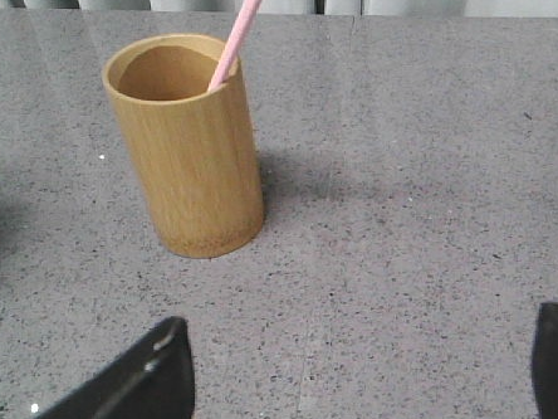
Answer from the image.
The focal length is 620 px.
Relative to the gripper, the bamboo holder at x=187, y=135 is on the left.
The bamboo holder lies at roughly 351 millimetres from the camera.
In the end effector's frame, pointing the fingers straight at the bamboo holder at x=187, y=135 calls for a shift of 101 millimetres left and 25 millimetres down.
